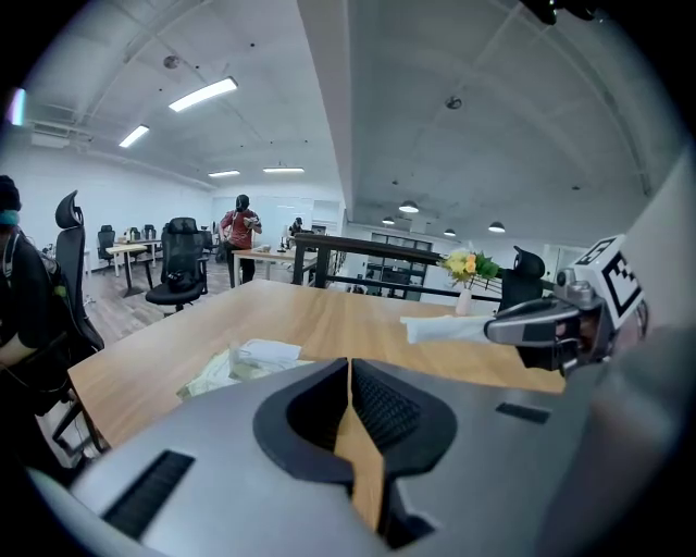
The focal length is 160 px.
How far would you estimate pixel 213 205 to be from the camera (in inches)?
176.92

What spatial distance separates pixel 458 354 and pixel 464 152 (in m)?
4.37

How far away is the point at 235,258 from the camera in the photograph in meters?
1.77

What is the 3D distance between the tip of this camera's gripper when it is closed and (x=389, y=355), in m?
0.29

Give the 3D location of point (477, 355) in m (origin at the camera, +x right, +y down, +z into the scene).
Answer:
(0.368, 0.216, 0.366)

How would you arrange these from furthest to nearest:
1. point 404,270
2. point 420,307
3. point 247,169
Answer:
point 404,270 > point 247,169 > point 420,307

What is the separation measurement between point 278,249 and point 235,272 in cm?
67.4

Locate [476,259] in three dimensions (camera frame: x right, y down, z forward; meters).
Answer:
(0.536, -0.079, 0.575)

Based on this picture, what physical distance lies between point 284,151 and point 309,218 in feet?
7.25

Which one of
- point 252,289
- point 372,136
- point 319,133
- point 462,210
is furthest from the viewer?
point 462,210

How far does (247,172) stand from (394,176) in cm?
479.6

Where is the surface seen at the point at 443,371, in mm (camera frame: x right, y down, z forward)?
(213, 207, 306)

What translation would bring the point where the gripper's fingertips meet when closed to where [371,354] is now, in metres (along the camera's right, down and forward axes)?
(0.047, 0.119, 0.242)

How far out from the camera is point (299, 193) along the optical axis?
4955 millimetres

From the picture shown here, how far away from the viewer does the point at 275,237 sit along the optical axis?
5.17m

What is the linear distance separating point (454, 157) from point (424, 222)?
133.49 inches

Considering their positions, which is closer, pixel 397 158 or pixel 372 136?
pixel 372 136

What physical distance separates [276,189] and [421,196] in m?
5.00

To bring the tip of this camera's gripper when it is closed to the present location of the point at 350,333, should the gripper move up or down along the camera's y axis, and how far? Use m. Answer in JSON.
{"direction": "down", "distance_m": 0.096}

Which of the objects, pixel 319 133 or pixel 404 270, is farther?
pixel 404 270

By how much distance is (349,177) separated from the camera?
101.50 inches

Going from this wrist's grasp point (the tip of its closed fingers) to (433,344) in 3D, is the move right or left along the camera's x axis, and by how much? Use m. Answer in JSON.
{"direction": "right", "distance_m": 0.236}

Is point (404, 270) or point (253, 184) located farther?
point (404, 270)

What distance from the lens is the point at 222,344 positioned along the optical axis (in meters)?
0.29

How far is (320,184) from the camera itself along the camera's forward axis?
4665 millimetres

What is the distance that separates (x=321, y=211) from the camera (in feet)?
17.31

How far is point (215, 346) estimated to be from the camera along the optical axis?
27.6 cm
